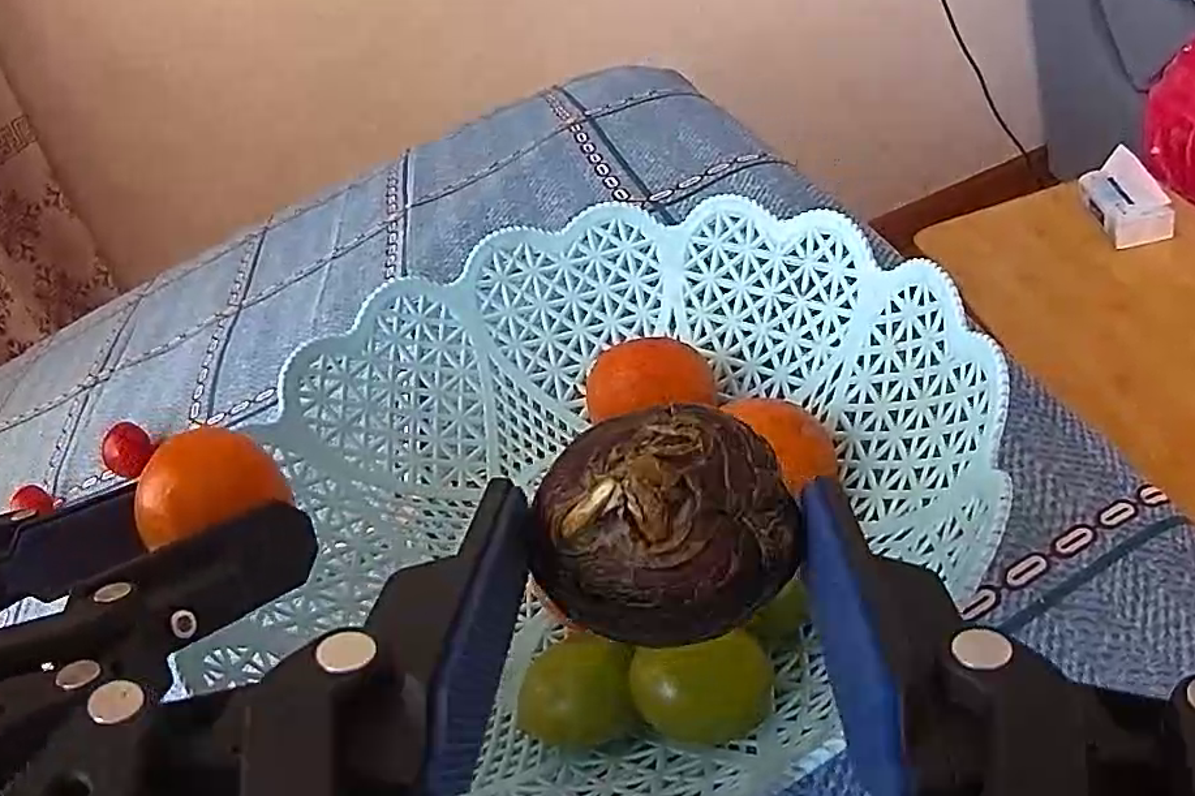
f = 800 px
> Teleop here, how wide is the dark brown wrinkled round fruit so I can set the jaws (centimeters)? Digits only.
3.8
> which one is more distant the red apple @ <124, 447> or the dark brown wrinkled round fruit
red apple
